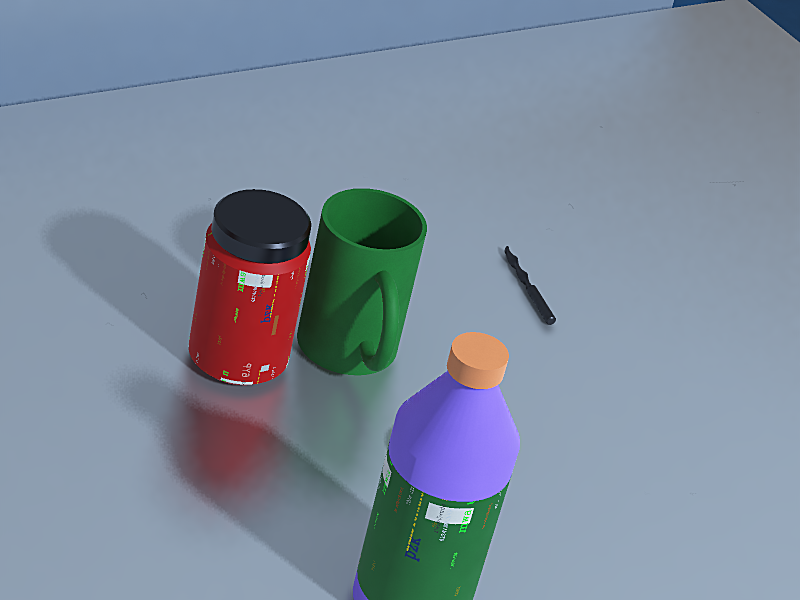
How much is the distance from the jar @ (250, 287) to the bottle @ (442, 482) (meters)? A rough figure will do. Use a full sentence.
The jar @ (250, 287) and the bottle @ (442, 482) sit about 0.2 m from each other.
Depth check: which is nearer the camera, the mug @ (360, 280) or the bottle @ (442, 482)? Use a full sentence.
Out of the mug @ (360, 280) and the bottle @ (442, 482), closest to the camera is the bottle.
Would you say the spot at pixel (254, 348) or the spot at pixel (348, 58) is farther from the camera? Use a full sentence.
Comparing the spot at pixel (254, 348) with the spot at pixel (348, 58), the object at greater depth is the spot at pixel (348, 58).
Say which is nearer to the lens: the spot at pixel (781, 281) or the jar @ (250, 287). Use a full sentence.
Between the spot at pixel (781, 281) and the jar @ (250, 287), the one closer to the camera is the jar @ (250, 287).
the depth at the spot at pixel (452, 218) (meters)? A rough figure will do. Use a full sentence.
The camera sees the spot at pixel (452, 218) at a depth of 1.4 m.
Find the real distance, not the image one, between the spot at pixel (348, 58) and the mug @ (360, 280). [meters] A rough figure will do. Reply in plain English.
Straight-line distance, the spot at pixel (348, 58) to the mug @ (360, 280): 0.4 m.
checking depth order, the spot at pixel (339, 134) or the spot at pixel (264, 228) nearer the camera? Use a full sentence.
Comparing the spot at pixel (339, 134) and the spot at pixel (264, 228), the smaller distance from the camera belongs to the spot at pixel (264, 228).
How far is the spot at pixel (308, 357) from where the picture was taken (meters)? A rough figure will do. Use a full sentence.
By my estimate, the spot at pixel (308, 357) is 1.2 m from the camera.
